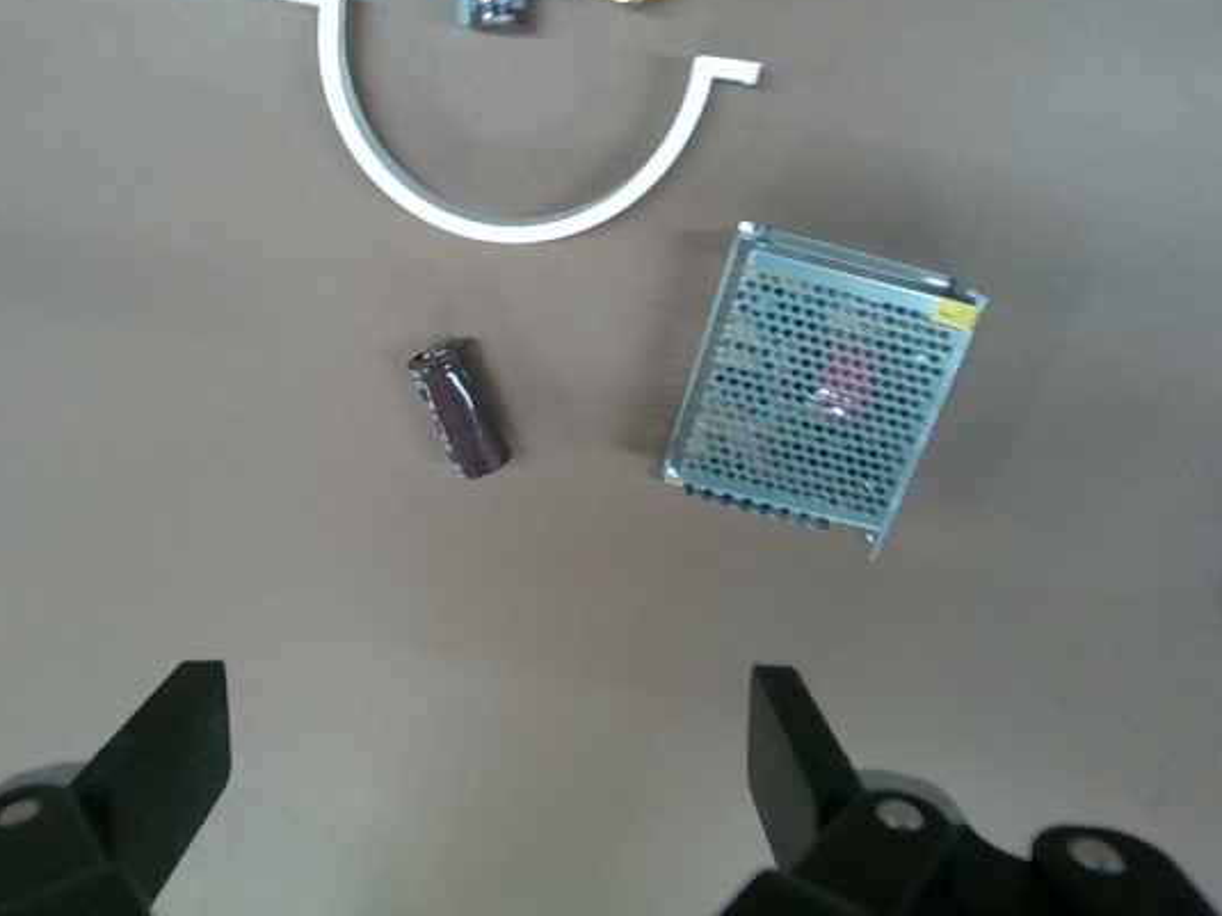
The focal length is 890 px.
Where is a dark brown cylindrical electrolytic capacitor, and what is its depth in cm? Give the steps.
Pixel: (478, 448)
Opposite edges: (436, 345), (483, 477)
Size in pixels = sqrt((483 - 436)^2 + (477 - 345)^2) = 140 px
Actual size: about 6.6 cm
Depth = focal length * actual size / size in pixels = 890 * 6.6 / 140 = 42.0 cm
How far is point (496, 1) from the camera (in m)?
0.349
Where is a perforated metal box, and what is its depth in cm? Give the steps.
Pixel: (834, 346)
Opposite edges: (775, 515), (865, 254)
Size in pixels = sqrt((865 - 775)^2 + (515 - 254)^2) = 276 px
Actual size: about 12.5 cm
Depth = focal length * actual size / size in pixels = 890 * 12.5 / 276 = 40.3 cm
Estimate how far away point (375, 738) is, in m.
0.504
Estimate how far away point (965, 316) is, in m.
0.365
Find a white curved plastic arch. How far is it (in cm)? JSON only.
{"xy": [711, 69], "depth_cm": 35.4}
